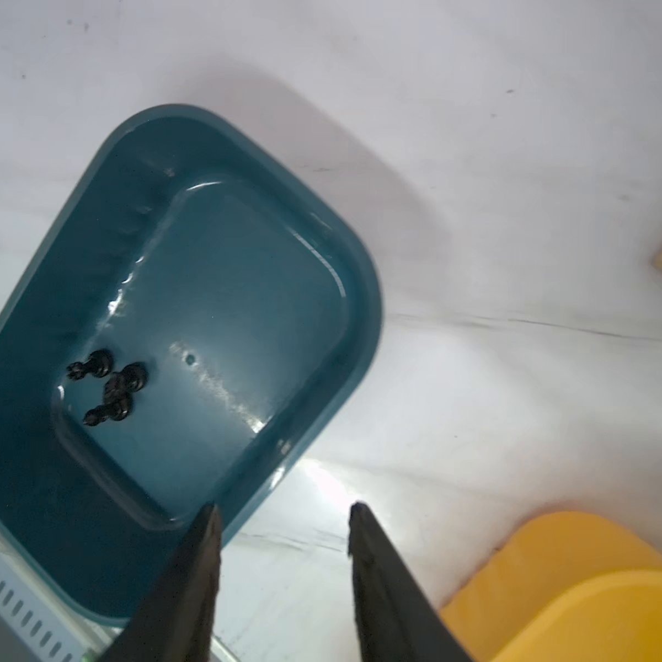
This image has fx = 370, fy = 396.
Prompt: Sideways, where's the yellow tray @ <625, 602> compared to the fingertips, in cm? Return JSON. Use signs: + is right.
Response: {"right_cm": 19}

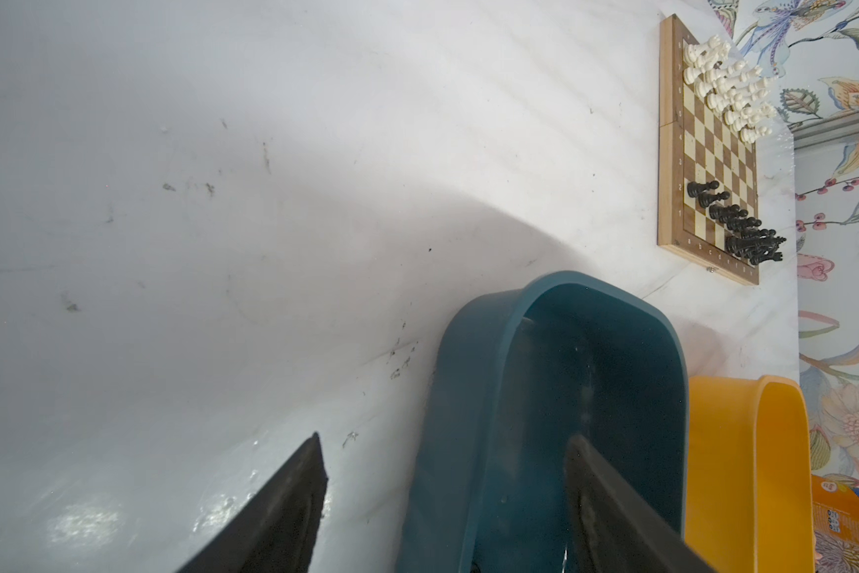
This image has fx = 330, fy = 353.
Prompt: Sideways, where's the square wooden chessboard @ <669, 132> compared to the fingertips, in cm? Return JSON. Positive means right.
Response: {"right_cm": 23}

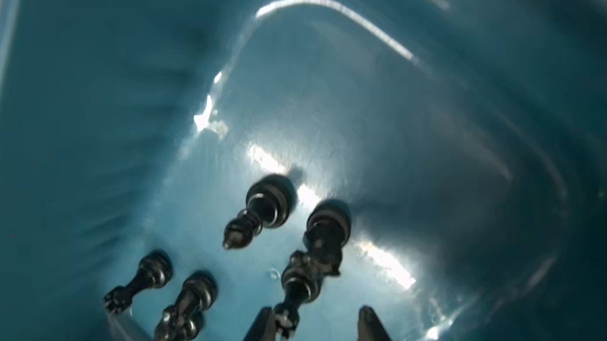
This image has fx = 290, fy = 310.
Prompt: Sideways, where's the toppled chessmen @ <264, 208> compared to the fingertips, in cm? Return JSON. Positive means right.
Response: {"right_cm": -2}

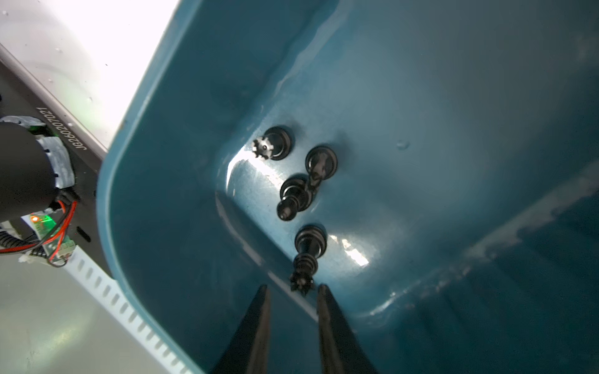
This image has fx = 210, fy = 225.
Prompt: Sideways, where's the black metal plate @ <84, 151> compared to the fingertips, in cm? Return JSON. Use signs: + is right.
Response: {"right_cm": -15}

